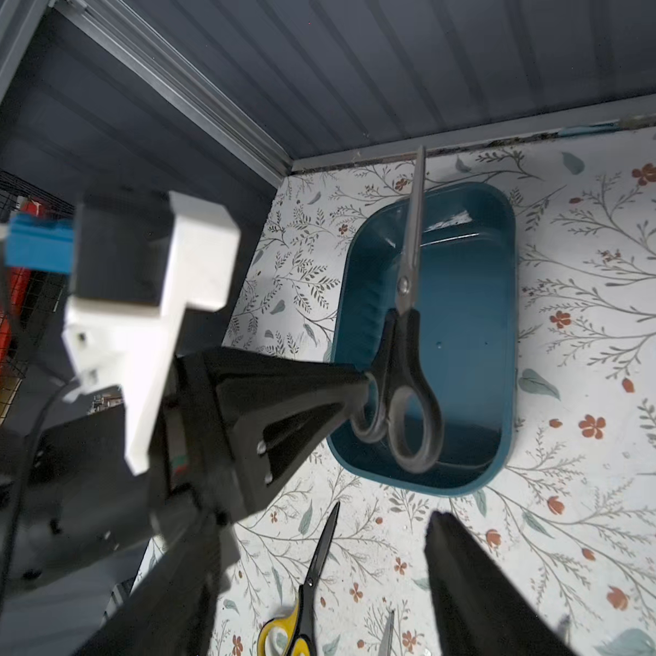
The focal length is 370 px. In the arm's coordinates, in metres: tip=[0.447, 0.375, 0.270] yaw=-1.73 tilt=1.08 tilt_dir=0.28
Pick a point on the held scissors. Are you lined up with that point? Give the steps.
Held scissors: pixel (404, 352)
Going straight down, the gripper lands at: (547, 523)
Offset right in the picture ≈ -0.004 m
Offset up in the picture ≈ 0.066 m
Picture right, in the arm's axes = (cos(yaw), sin(yaw)) = (cos(-1.73), sin(-1.73)) = (-0.159, -0.987)
Picture up, in the arm's axes = (-sin(yaw), cos(yaw)) = (0.987, -0.159)
Move = offset right * picture right + offset up * picture up = -0.004 * (-0.159, -0.987) + 0.066 * (0.987, -0.159) = (0.066, -0.007) m
New position = tip + move = (0.447, 0.375) + (0.066, -0.007) = (0.513, 0.368) m
Distance to move = sqrt(0.066^2 + (-0.007)^2) = 0.066 m
Lined up (within 0.02 m)? 0.066 >= 0.02, so no
